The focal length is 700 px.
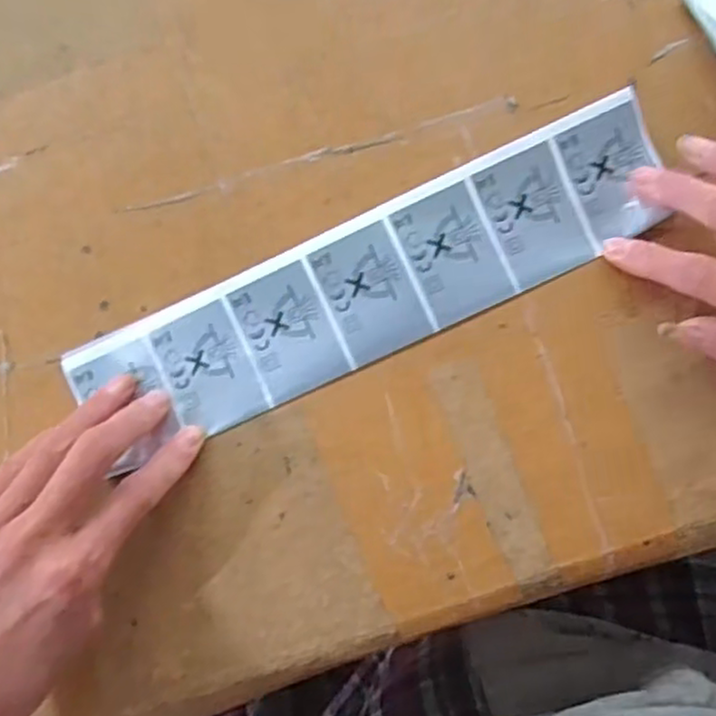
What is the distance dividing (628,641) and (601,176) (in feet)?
0.811

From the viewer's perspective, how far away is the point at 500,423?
0.320 m

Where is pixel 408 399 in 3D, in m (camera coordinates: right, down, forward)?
(0.023, 0.019, 0.325)

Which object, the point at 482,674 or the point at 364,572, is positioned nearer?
the point at 364,572

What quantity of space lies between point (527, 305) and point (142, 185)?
0.197 meters

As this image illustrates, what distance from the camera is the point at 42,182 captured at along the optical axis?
356 millimetres

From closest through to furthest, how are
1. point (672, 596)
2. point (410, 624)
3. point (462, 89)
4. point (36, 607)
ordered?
point (36, 607), point (410, 624), point (462, 89), point (672, 596)

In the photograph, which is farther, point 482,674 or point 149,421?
point 482,674

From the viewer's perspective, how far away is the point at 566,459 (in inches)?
12.44

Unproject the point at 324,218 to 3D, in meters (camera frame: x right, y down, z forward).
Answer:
(-0.016, -0.068, 0.345)

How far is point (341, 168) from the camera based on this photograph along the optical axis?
34.6 cm

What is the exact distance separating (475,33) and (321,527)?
25.2 centimetres

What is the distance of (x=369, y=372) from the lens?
33.0 cm

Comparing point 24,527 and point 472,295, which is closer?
point 24,527

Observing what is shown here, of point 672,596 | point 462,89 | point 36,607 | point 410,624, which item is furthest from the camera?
point 672,596

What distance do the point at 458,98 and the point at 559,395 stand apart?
0.153m

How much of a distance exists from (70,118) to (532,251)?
240 mm

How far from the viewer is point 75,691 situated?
0.317m

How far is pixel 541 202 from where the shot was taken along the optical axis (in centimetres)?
33.0

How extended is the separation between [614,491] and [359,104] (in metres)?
0.220

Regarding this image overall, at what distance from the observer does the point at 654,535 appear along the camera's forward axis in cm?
30.8

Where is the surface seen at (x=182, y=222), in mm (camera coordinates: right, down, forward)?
(-86, -66, 344)

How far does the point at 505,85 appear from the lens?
346 millimetres
